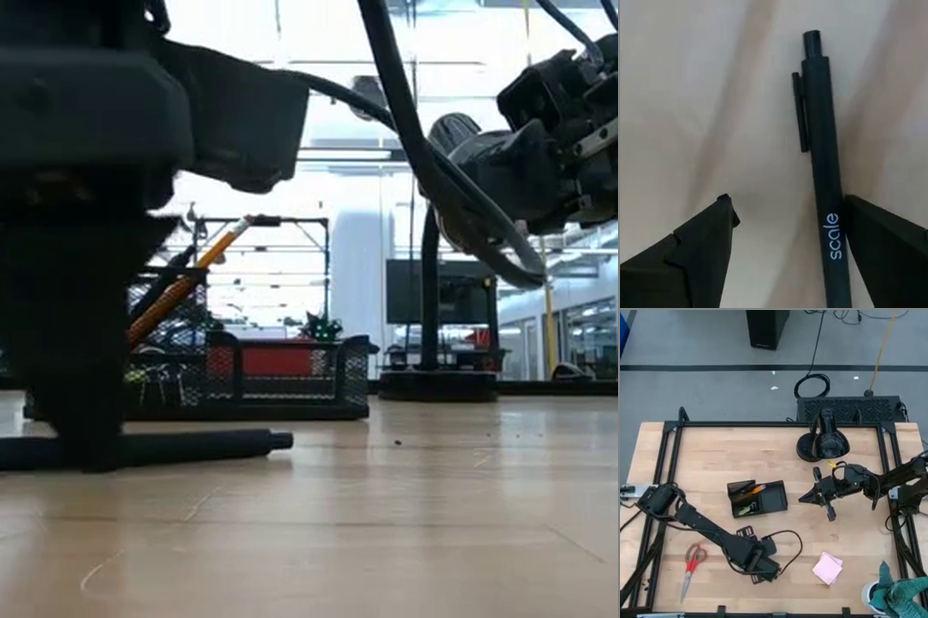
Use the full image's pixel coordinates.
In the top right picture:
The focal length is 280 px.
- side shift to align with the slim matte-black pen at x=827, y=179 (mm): 14 to the right
